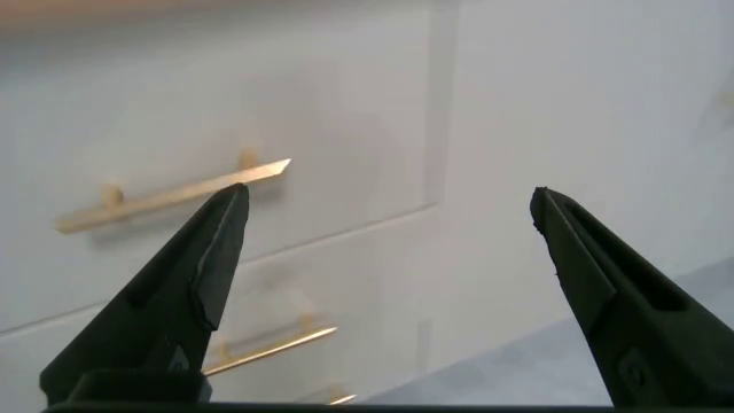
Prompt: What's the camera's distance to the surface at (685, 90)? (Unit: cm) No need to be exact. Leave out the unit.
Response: 39

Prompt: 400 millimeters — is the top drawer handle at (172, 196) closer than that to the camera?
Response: Yes.

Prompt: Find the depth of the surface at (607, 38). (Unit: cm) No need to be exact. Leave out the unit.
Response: 31

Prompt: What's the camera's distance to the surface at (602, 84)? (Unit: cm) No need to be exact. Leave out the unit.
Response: 34

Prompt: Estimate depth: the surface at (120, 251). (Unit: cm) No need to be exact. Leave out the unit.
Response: 28

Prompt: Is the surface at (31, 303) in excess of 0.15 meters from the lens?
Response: Yes.

